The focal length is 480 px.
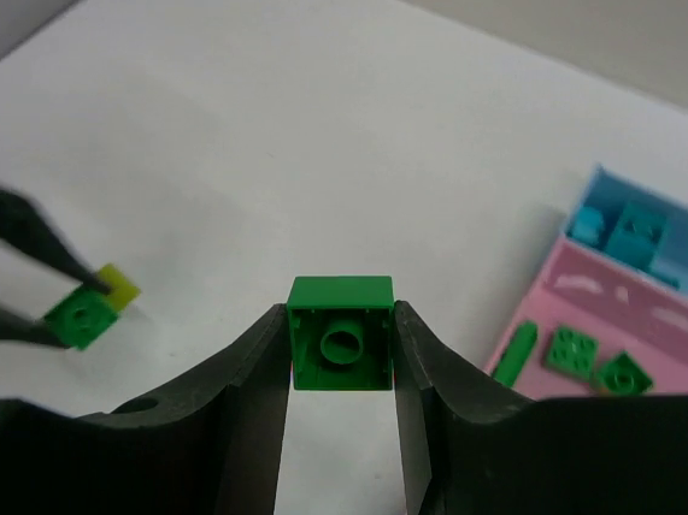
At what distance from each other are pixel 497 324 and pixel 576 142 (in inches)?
7.91

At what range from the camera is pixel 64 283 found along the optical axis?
44.0cm

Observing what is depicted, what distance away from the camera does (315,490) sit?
1.129 feet

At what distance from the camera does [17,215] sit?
0.888ft

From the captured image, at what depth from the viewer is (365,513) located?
13.15 inches

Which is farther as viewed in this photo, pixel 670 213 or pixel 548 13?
pixel 548 13

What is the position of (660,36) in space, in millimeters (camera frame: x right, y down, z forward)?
(290, -203, 419)

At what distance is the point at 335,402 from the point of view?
36.8 centimetres

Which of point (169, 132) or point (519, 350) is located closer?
point (519, 350)

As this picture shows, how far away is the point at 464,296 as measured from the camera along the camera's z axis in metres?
0.392

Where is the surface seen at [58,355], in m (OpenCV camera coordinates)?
(-0.243, 0.084, 0.411)

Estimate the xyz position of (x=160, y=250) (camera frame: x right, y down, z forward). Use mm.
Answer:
(-168, -6, 443)

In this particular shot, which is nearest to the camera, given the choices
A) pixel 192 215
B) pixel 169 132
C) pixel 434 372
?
pixel 434 372

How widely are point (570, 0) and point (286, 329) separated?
0.469 meters

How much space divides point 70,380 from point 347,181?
11.57 inches

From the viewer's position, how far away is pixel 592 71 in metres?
0.475

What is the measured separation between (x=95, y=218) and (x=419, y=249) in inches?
12.33

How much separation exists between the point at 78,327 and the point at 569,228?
345 mm

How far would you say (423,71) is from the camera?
499 millimetres

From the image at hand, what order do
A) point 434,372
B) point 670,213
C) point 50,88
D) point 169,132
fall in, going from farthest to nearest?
point 50,88
point 169,132
point 670,213
point 434,372

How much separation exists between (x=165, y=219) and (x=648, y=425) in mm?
469

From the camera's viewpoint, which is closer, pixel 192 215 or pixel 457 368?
pixel 457 368

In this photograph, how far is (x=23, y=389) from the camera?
0.402m
